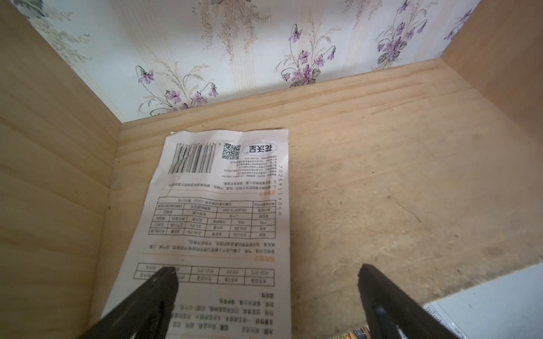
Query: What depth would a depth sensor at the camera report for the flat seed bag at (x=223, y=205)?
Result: 0.142 metres
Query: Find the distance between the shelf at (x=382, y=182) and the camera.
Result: 0.152 metres
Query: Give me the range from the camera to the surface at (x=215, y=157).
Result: 0.163 metres
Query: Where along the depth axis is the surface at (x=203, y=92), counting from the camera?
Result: 0.298 metres
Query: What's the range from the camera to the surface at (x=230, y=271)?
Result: 0.121 metres
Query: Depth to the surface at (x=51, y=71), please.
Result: 0.125 metres
